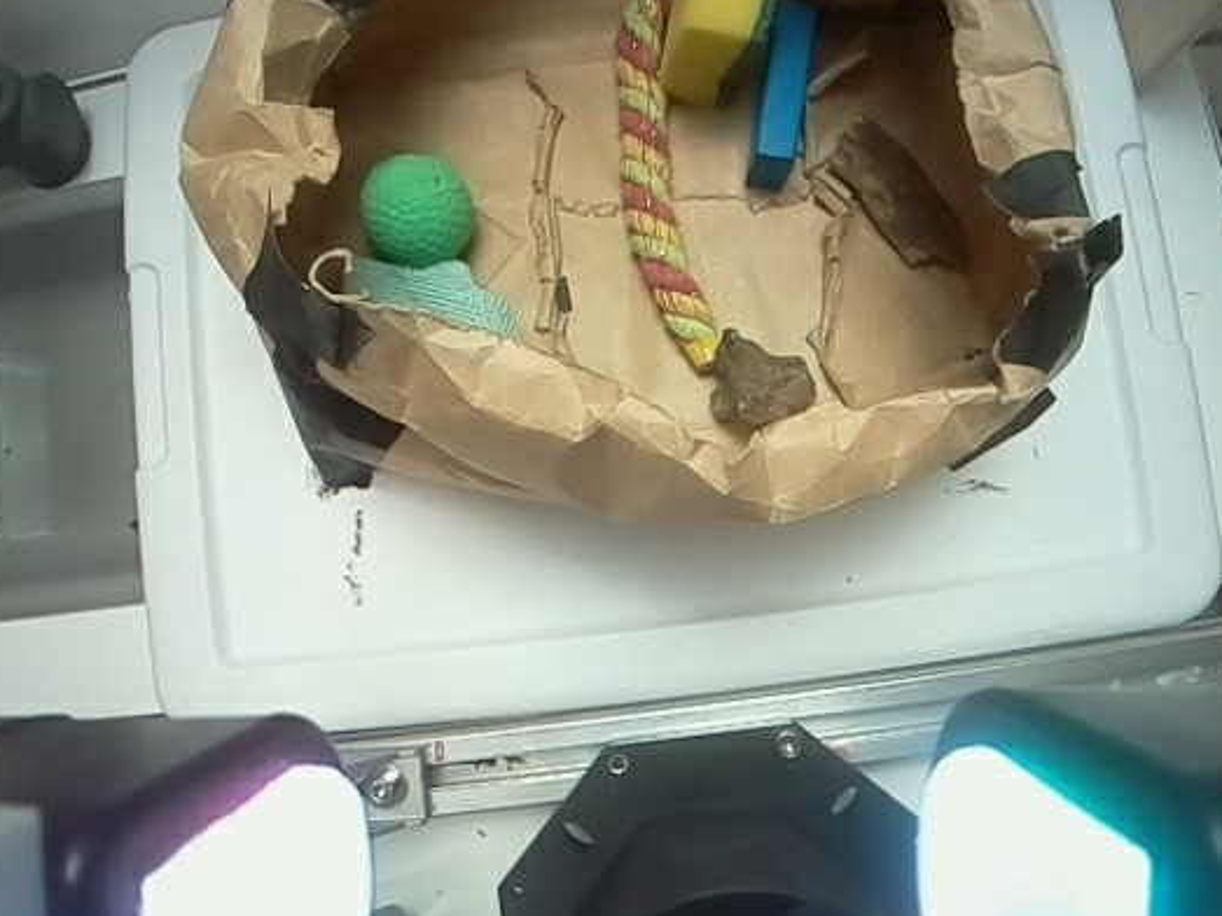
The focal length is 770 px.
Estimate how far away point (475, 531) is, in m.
0.298
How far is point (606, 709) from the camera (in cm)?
29.2
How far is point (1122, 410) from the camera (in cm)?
29.4
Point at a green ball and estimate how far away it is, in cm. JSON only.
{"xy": [414, 197], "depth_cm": 26.9}
